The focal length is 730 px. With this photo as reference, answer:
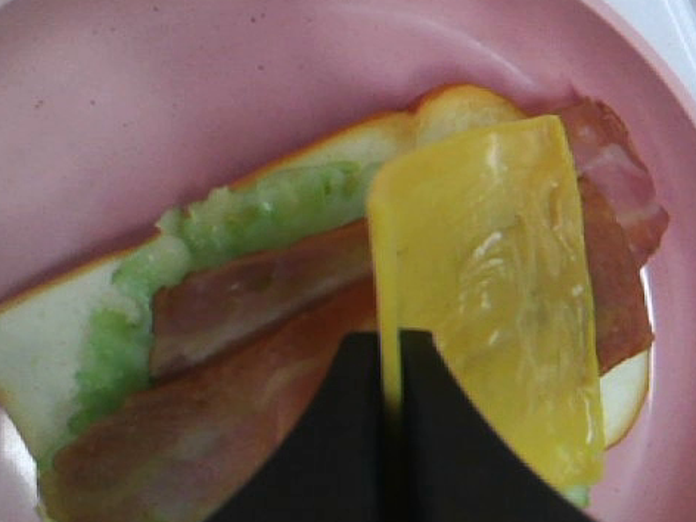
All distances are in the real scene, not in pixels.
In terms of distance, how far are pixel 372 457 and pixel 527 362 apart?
0.075 m

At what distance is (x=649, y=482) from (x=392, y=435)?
0.121 meters

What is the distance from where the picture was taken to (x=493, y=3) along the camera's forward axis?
0.543 ft

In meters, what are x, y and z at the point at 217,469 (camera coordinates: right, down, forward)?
(-0.025, 0.040, 0.148)

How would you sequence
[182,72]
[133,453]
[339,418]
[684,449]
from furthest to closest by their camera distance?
[684,449]
[182,72]
[133,453]
[339,418]

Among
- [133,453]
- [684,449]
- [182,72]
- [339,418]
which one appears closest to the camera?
[339,418]

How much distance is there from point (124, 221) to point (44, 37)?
43 mm

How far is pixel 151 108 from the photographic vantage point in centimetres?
16.6

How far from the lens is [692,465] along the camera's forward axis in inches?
7.50

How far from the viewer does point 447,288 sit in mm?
142

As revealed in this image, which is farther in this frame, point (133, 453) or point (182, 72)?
point (182, 72)

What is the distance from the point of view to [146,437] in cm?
14.5

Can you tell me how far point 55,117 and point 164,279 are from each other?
0.046m

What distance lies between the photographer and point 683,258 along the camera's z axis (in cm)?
18.7

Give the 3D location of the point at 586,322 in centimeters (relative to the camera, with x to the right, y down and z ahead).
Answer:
(5.1, 1.3, 15.7)

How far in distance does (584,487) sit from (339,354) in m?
0.086

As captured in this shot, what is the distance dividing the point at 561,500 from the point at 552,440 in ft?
0.290

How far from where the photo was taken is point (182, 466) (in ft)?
0.481

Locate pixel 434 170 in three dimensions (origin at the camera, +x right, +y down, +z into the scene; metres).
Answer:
(0.017, -0.017, 0.138)

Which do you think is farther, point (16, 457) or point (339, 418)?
point (16, 457)

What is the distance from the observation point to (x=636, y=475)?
7.74 inches

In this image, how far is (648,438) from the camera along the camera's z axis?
0.196m

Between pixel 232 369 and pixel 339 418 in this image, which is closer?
pixel 339 418
